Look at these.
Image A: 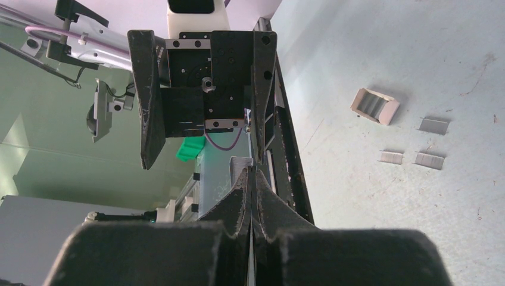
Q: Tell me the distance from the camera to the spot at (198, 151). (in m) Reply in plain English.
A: Along the camera's viewing axis, the spot at (198, 151) is 1.020 m out.
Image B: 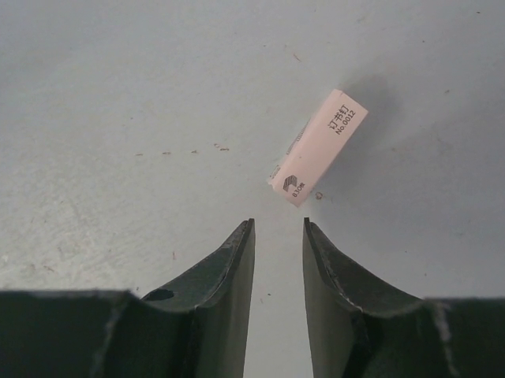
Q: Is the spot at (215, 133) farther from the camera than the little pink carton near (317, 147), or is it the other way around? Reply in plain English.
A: In terms of distance to the camera, between the spot at (215, 133) and the little pink carton near (317, 147) the larger belongs to the spot at (215, 133).
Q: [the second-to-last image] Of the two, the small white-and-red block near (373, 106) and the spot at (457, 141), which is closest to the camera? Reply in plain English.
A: Looking at the small white-and-red block near (373, 106) and the spot at (457, 141), what sits nearer the lens is the spot at (457, 141).
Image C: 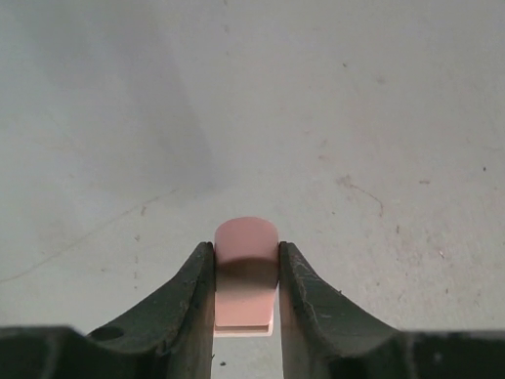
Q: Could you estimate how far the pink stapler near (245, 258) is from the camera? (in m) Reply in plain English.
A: The distance from the camera to the pink stapler near (245, 258) comes out to 0.132 m.
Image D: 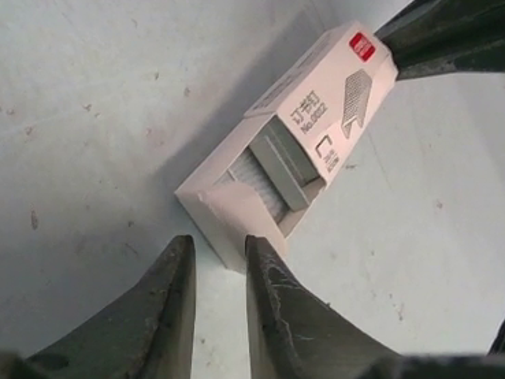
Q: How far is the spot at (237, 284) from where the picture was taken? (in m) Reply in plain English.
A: The spot at (237, 284) has a depth from the camera of 0.170 m.
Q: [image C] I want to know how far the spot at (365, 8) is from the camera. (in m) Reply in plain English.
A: From the look of it, the spot at (365, 8) is 0.269 m from the camera.
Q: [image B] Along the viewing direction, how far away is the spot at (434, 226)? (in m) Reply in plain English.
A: The estimated depth of the spot at (434, 226) from the camera is 0.176 m.
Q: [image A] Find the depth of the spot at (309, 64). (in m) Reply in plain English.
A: In camera coordinates, the spot at (309, 64) has a depth of 0.480 m.
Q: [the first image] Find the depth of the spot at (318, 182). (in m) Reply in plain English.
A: From where the picture was taken, the spot at (318, 182) is about 0.389 m away.
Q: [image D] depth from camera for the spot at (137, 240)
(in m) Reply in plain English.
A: Measured from the camera, the spot at (137, 240) is 0.148 m away.
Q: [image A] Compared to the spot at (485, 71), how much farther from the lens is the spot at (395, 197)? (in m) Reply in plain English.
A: The distance from the camera to the spot at (395, 197) minus the distance to the spot at (485, 71) comes out to 0.047 m.
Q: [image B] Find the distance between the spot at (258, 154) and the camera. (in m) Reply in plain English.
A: The distance from the camera to the spot at (258, 154) is 0.182 m.
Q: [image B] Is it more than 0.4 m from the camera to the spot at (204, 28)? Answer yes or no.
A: no
